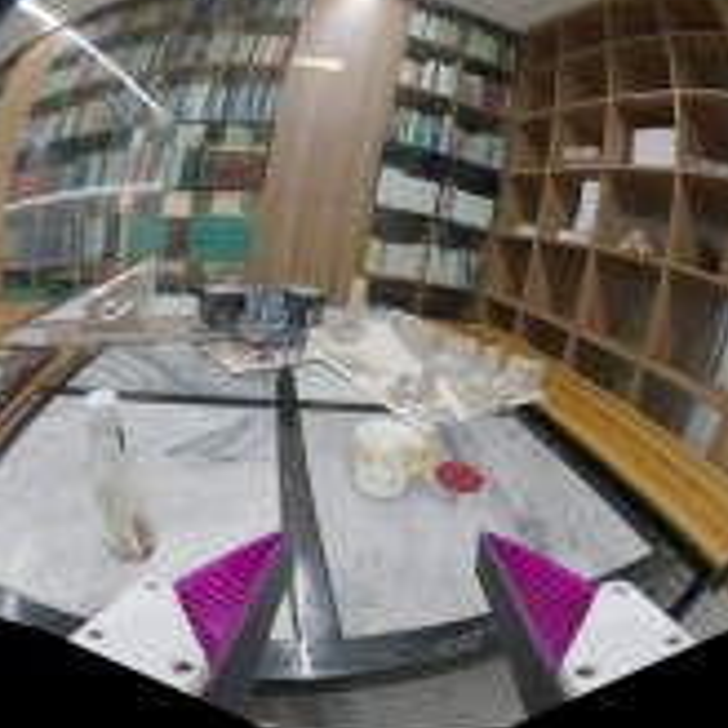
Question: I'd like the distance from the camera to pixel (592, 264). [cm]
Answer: 180 cm

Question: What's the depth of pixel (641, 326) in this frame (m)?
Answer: 1.94 m

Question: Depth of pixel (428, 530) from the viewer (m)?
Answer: 0.52 m

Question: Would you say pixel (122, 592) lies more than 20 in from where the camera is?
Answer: No

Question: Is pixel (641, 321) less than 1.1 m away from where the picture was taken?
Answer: No

